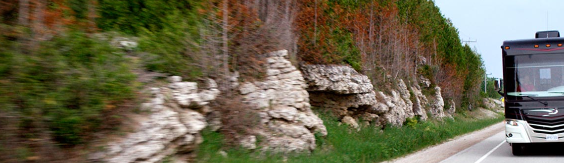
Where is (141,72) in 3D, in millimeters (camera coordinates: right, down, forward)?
(-2891, -192, 10776)

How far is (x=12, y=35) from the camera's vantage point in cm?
785

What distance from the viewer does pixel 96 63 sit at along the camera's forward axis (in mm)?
9271

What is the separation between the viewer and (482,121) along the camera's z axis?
158ft

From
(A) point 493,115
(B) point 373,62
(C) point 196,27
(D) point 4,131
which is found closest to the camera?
(D) point 4,131

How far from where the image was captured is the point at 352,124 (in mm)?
21593

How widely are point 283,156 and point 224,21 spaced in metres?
4.03

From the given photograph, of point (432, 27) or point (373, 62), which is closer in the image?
point (373, 62)

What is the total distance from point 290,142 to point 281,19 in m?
6.07

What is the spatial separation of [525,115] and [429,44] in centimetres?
3216

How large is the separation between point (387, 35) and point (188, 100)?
22404 millimetres

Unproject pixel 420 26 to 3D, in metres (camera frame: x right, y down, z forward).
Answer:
(10.60, -4.19, 38.85)

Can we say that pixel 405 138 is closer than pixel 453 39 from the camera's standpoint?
Yes

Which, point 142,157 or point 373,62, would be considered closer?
point 142,157

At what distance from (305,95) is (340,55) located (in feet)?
23.5

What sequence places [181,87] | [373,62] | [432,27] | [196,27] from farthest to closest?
[432,27] > [373,62] > [196,27] > [181,87]

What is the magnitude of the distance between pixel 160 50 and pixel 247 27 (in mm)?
4311

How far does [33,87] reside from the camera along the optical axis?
25.2ft

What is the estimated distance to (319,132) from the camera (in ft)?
53.3

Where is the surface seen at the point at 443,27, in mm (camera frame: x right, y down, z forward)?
(16462, -5487, 51758)

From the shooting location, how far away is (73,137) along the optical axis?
833 cm

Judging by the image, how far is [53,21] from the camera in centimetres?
894

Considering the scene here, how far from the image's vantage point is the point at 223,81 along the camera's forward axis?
46.4 feet
